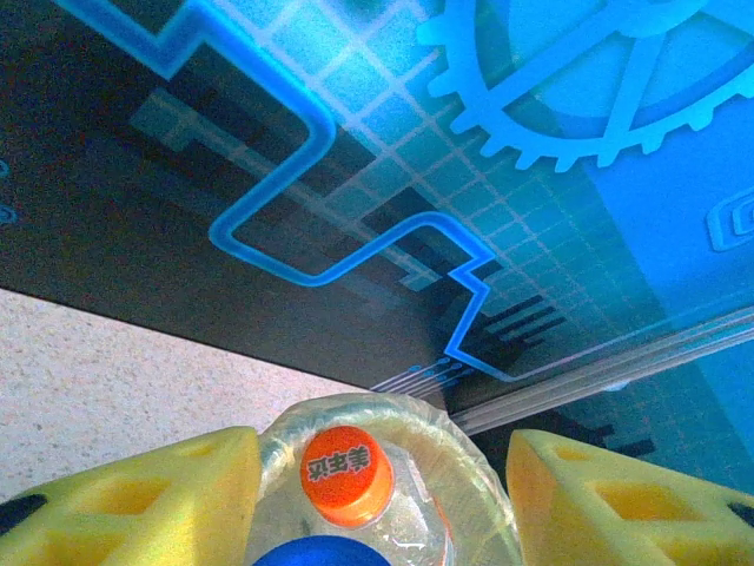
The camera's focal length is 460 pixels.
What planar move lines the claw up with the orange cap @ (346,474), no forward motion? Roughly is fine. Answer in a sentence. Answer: You point straight at the orange cap @ (346,474) after moving 12 millimeters left and 58 millimeters down.
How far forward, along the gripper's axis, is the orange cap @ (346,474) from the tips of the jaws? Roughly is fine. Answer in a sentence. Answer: Looking down the gripper's axis, the fingertips are behind the orange cap @ (346,474) by 43 millimeters.
